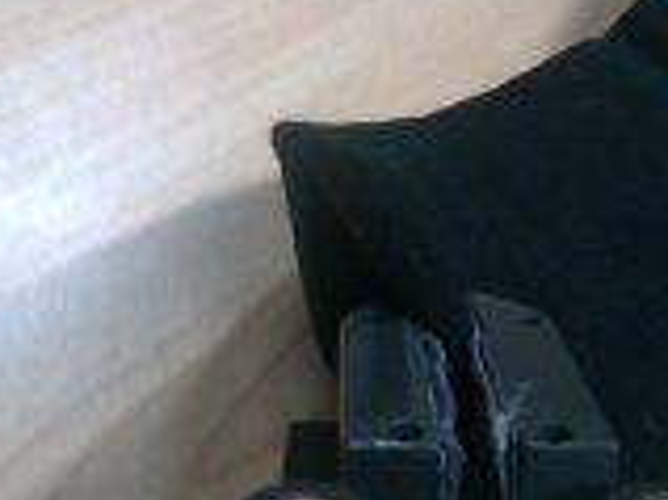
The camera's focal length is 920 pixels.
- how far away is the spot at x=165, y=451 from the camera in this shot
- 12.7 cm.
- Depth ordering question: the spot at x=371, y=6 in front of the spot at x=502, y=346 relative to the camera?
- Nope.
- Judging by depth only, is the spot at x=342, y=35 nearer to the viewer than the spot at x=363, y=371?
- Nope.
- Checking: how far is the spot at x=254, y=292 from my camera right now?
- 15.0 cm.
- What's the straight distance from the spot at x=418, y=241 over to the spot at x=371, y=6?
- 11.9 cm.
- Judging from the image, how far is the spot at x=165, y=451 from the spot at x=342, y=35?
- 10.7 cm.
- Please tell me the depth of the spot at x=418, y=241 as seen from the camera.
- 10.5 cm.
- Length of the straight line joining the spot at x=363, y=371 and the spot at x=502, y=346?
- 1.5 cm.
